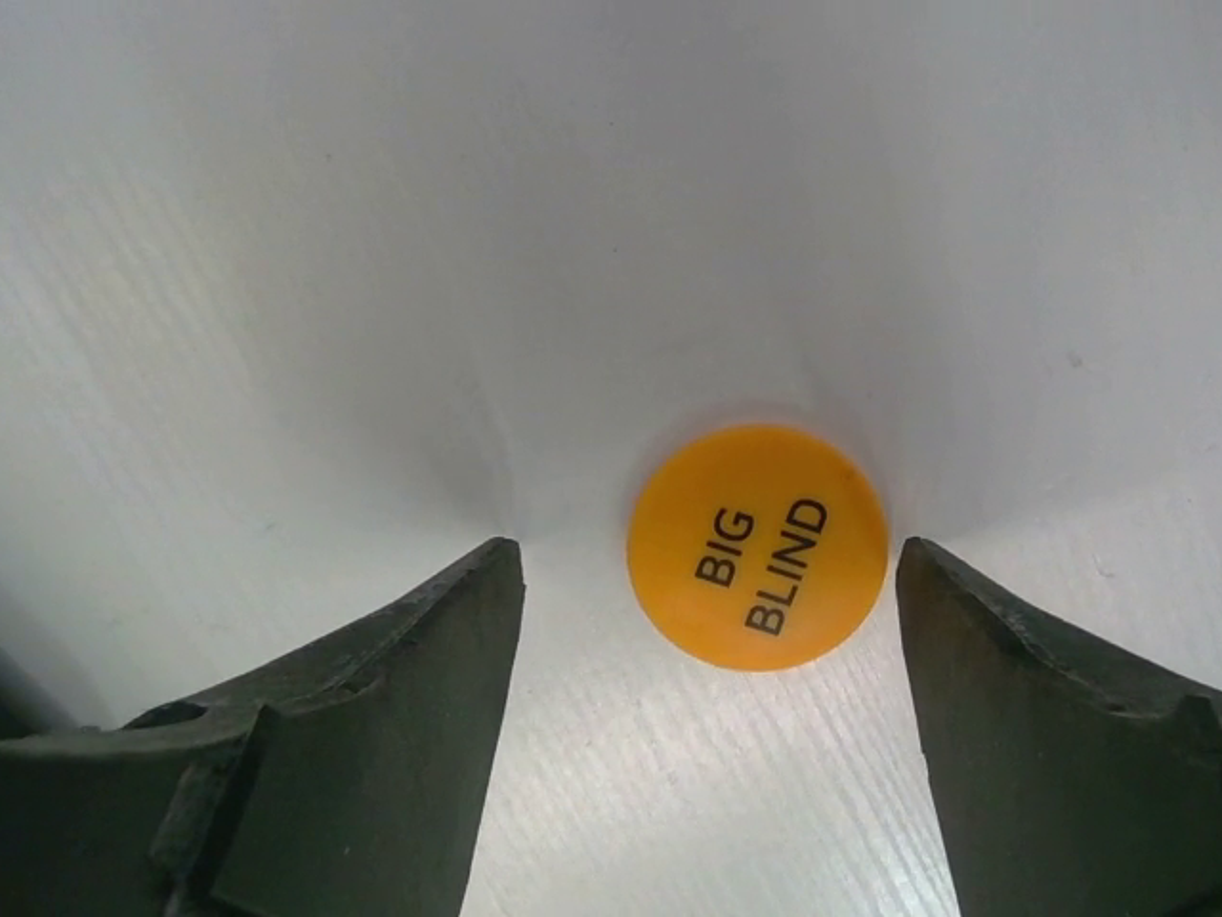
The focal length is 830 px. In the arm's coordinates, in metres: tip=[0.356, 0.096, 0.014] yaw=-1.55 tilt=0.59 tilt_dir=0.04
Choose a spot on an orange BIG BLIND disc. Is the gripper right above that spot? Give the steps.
Orange BIG BLIND disc: pixel (760, 524)
Spot straight below the gripper: (710, 552)
Gap right in the image ≈ 0.009 m
Gap up in the image ≈ 0.005 m
Image right, in the arm's axes = (cos(yaw), sin(yaw)) = (cos(-1.55), sin(-1.55)) = (0.021, -1.000)
Image up, in the arm's axes = (-sin(yaw), cos(yaw)) = (1.000, 0.021)
Move = gap right · image right + gap up · image up = 0.009 · (0.021, -1.000) + 0.005 · (1.000, 0.021) = (0.005, -0.009) m
Goal = tip + move = (0.356, 0.096) + (0.005, -0.009) = (0.361, 0.087) m
Length of the move = √(0.005² + (-0.009)²) = 0.010 m
Lined up (within 0.02 m)? 0.010 < 0.02, so yes
